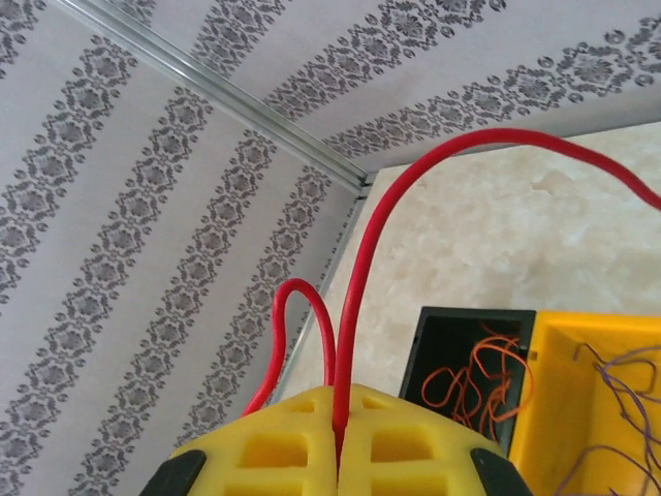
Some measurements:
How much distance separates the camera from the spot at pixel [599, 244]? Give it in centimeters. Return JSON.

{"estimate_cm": 36.7}

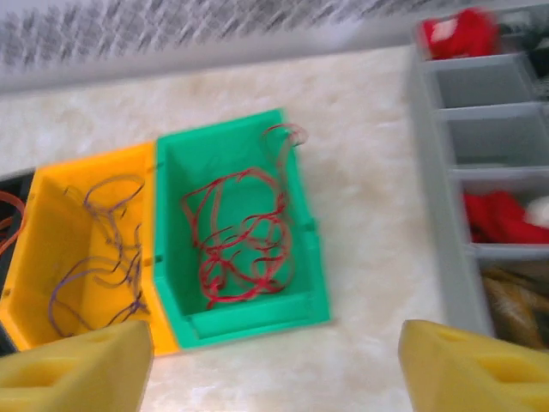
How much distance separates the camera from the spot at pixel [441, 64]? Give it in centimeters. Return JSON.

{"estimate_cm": 30.0}

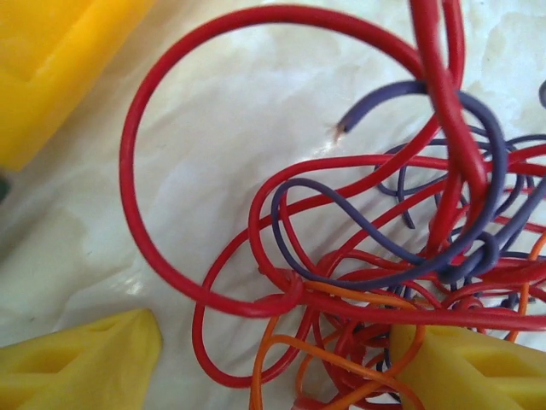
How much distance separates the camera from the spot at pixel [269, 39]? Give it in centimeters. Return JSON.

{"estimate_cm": 10.2}

